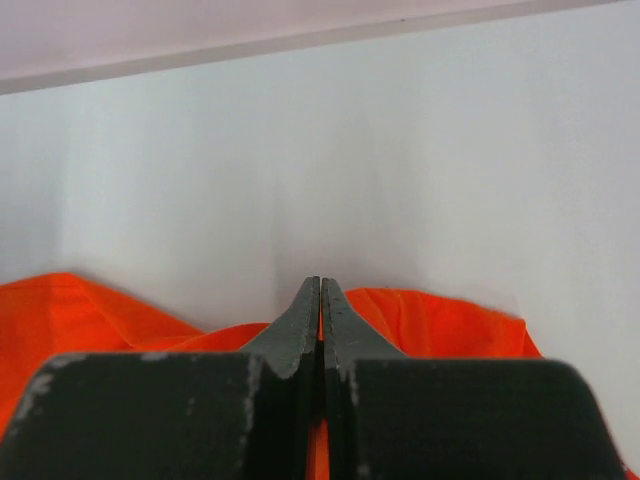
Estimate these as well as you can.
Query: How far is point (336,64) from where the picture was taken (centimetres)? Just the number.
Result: 38.0
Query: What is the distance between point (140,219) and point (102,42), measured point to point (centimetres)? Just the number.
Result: 18.3
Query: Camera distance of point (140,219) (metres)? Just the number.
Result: 0.368
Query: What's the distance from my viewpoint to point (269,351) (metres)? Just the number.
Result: 0.080
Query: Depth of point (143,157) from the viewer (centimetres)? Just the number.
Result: 38.3
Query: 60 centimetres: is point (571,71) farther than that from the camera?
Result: nope
